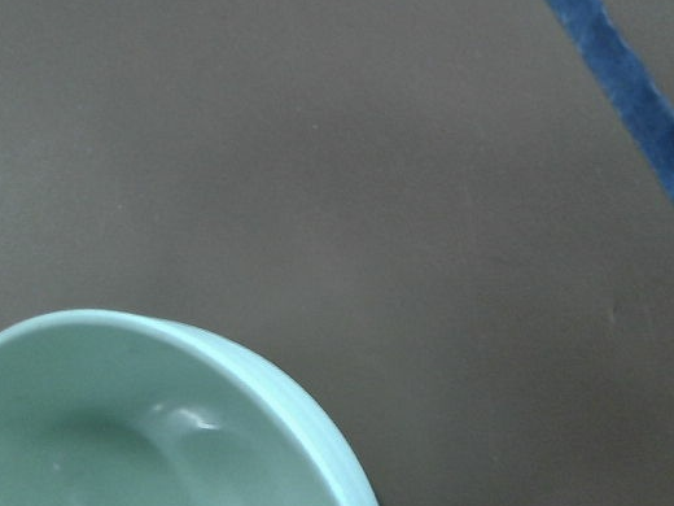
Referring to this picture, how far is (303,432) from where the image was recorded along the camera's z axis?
15.7 cm

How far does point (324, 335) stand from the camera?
170 millimetres

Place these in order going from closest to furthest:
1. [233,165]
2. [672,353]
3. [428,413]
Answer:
1. [672,353]
2. [428,413]
3. [233,165]

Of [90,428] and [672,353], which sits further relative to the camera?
[90,428]

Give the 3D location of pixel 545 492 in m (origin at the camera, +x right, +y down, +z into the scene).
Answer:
(0.051, 0.059, 0.148)

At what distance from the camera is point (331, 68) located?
0.554 ft

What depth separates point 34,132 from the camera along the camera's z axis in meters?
0.211

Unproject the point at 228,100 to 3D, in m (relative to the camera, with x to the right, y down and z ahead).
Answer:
(-0.033, -0.046, 0.181)

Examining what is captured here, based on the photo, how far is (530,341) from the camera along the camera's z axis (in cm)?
15.0

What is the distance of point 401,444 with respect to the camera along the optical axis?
0.162 m

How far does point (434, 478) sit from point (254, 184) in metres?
0.096

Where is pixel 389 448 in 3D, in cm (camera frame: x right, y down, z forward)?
(1.4, 5.3, 16.3)

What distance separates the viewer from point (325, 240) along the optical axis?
0.556ft

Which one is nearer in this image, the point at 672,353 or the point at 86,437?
the point at 672,353

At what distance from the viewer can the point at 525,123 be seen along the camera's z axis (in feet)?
0.491

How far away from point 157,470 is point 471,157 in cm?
12.9

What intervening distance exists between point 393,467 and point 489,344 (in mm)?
43

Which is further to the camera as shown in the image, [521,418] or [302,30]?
[302,30]

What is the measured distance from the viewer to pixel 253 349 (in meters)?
0.178

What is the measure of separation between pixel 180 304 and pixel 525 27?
126 millimetres

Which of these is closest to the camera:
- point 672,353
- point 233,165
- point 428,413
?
point 672,353

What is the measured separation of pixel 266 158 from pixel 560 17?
0.086 meters
